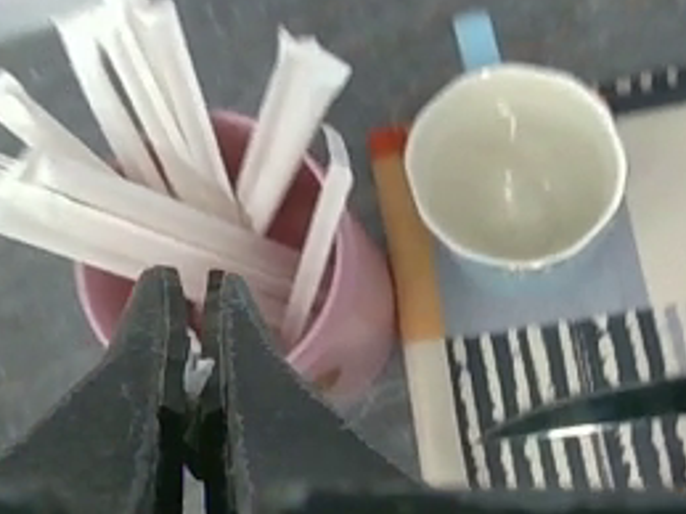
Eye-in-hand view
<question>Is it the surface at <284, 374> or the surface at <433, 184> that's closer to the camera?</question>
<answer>That's the surface at <284, 374>.</answer>
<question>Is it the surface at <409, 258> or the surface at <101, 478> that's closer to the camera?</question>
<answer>That's the surface at <101, 478>.</answer>
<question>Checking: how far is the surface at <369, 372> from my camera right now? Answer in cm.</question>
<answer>The depth is 50.3 cm.</answer>
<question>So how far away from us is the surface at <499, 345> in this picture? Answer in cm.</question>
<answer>That's 51.0 cm.</answer>
